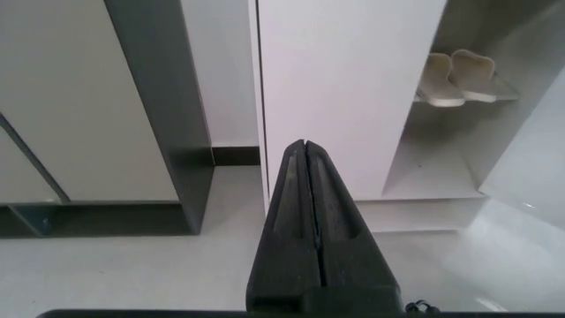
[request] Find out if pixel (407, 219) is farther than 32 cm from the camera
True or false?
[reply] true
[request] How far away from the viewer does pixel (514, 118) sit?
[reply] 57.0 cm
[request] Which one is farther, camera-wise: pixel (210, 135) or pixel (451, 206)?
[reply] pixel (210, 135)
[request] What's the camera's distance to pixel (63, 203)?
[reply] 68.9 cm
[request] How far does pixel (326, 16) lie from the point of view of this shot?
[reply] 40.5 cm
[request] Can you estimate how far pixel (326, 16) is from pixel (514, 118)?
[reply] 44.2 cm
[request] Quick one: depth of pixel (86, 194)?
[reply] 66.4 cm
